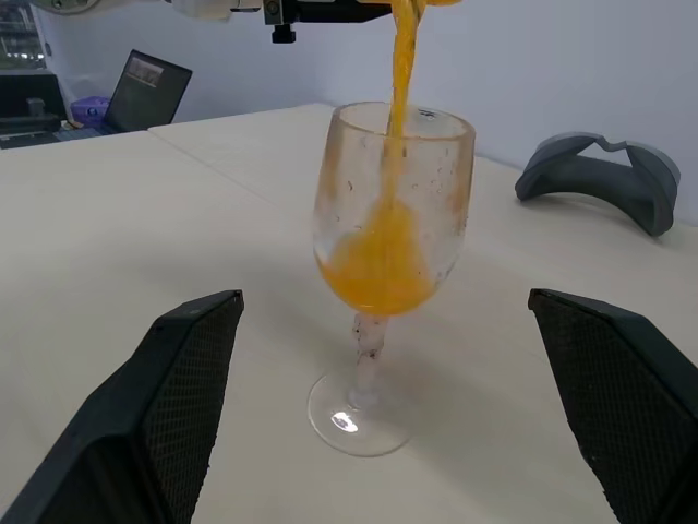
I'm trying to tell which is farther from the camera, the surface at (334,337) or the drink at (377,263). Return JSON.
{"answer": "surface at (334,337)"}

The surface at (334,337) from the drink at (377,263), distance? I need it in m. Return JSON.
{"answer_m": 0.140}

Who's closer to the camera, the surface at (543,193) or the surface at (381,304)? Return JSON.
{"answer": "surface at (381,304)"}

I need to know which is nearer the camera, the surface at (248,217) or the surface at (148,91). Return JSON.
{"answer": "surface at (248,217)"}

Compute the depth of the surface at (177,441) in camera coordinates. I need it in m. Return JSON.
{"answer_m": 0.065}

